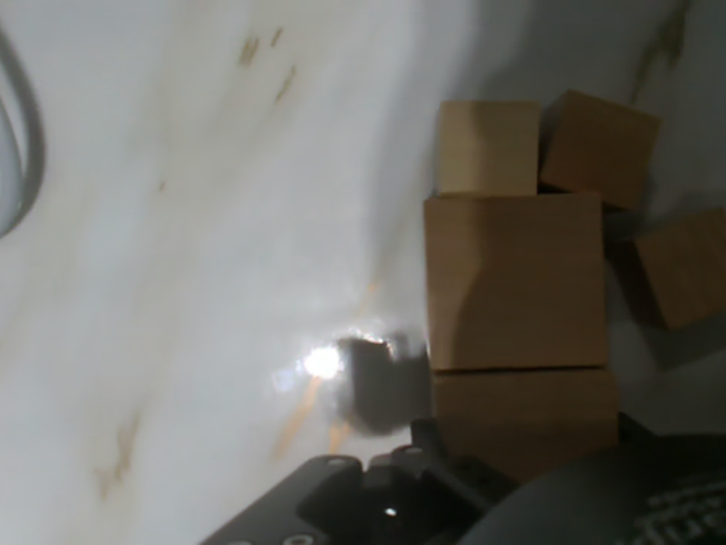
Prompt: distance from camera to pixel 276,127, in cm? A rough figure will do. Digits only.
Response: 24

Prompt: depth of pixel 584,397
I need it in cm. A rough figure will do. Digits only.
Response: 19

Prompt: In this picture, how far from the camera is pixel 533,68, in cm? A rough figure will do. Digits only.
Response: 23

